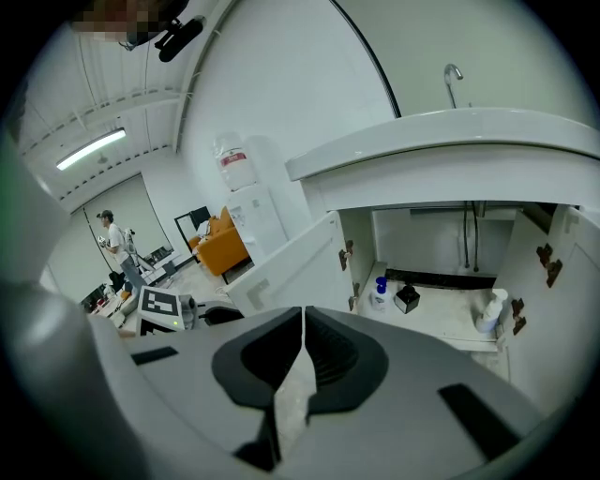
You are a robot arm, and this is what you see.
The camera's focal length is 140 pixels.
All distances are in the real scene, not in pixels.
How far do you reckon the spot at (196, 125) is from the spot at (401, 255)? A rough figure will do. 2921 mm.
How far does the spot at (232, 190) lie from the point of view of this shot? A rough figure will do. 1082 mm.
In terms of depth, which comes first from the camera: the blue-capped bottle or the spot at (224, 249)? The blue-capped bottle.
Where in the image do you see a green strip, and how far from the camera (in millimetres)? Green strip not visible.
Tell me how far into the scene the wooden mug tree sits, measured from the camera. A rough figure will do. Not in this picture.
